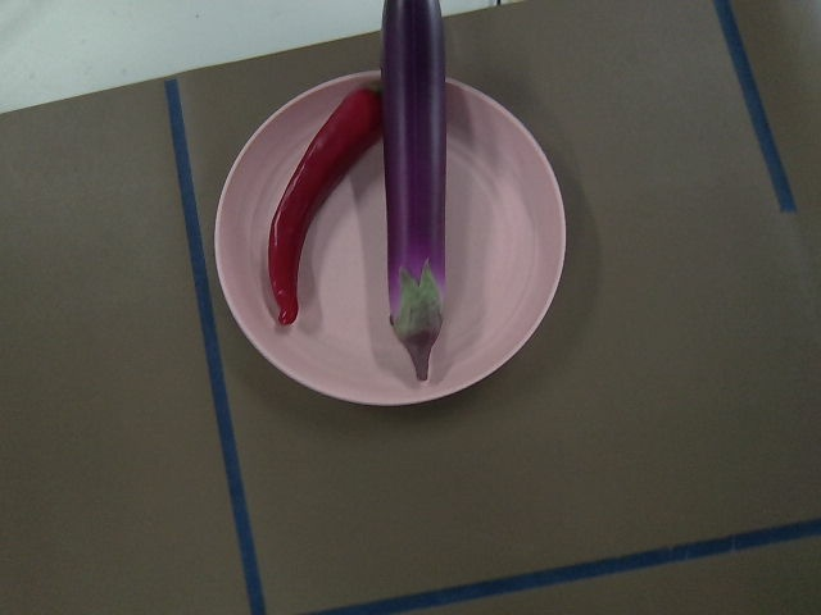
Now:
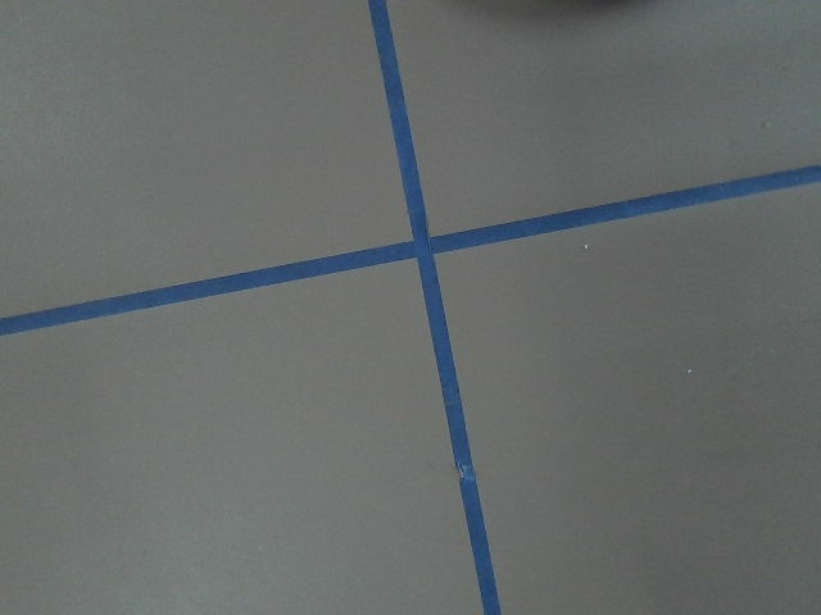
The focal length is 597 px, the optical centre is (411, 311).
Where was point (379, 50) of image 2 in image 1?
[225, 460]
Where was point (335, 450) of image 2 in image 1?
out of view
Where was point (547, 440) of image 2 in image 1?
out of view
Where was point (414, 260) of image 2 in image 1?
out of view
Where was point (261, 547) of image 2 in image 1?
out of view
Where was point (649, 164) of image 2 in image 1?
[458, 561]
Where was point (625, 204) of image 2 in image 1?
[438, 598]
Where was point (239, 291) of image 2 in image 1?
out of view
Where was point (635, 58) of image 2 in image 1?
[442, 466]
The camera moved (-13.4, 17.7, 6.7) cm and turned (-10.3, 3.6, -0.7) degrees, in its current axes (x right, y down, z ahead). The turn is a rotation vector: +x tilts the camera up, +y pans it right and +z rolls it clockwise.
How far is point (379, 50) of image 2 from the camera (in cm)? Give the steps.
Match in image 1: (225, 460)
Lens distortion: small
Without the rotation = (225, 460) rotated by (10.3, -3.6, 0.7) degrees = (188, 349)
Disparity in y = 349 - 50 = 299 px
Pixels from centre = 349 - 311 = 38 px
Depth = (focal length * move down - pixels from centre * move ahead) / disparity = (597 * 17.7 - 38 * 6.7) / 299 = (10566.9 - 254.6) / 299 = 10312.3 / 299 = 34.5 cm
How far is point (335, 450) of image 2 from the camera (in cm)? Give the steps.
Match in image 1: out of view, so can't triangulate
Estimated depth: about 35.6 cm
